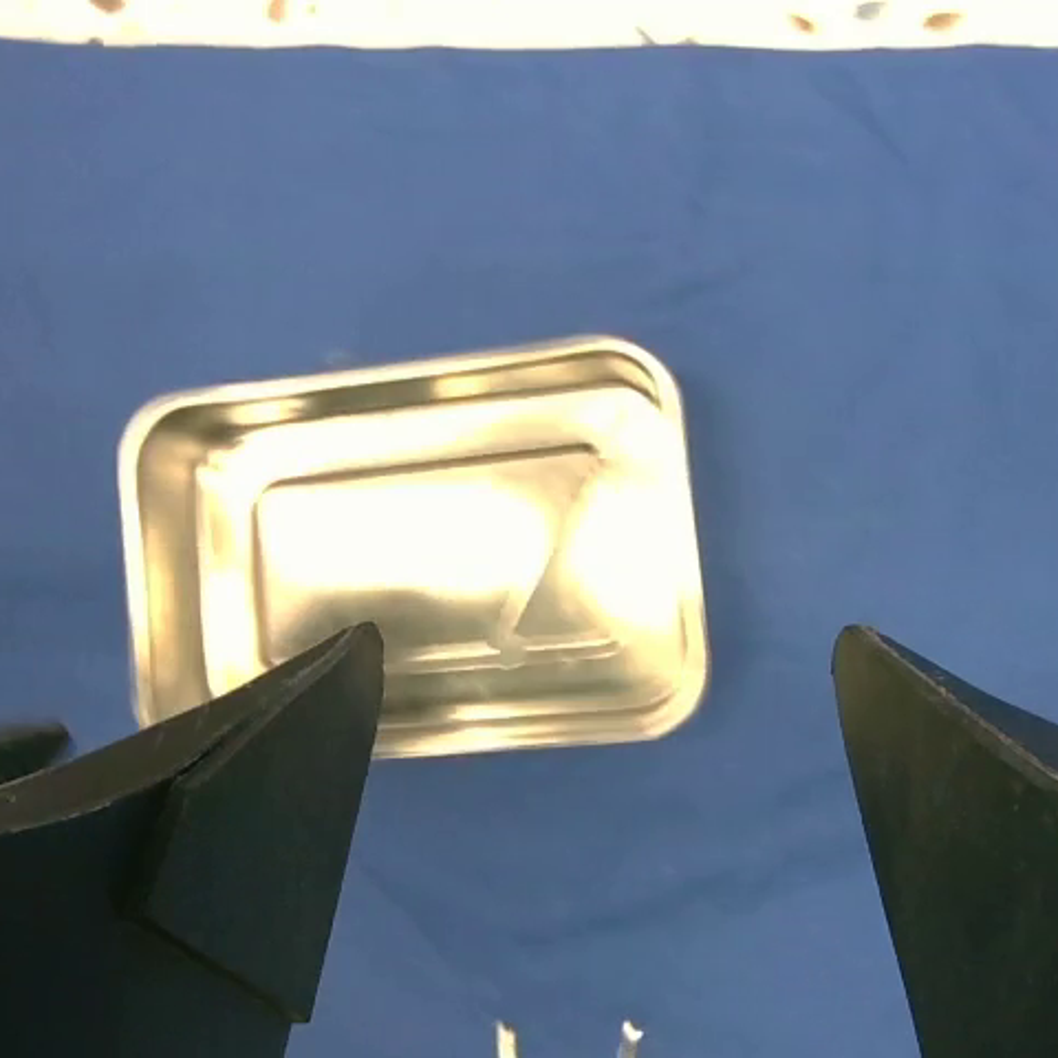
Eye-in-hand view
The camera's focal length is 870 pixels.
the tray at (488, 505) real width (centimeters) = 17
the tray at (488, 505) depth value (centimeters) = 39
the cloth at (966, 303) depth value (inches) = 15
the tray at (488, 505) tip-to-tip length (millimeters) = 241
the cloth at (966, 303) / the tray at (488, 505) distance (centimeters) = 23
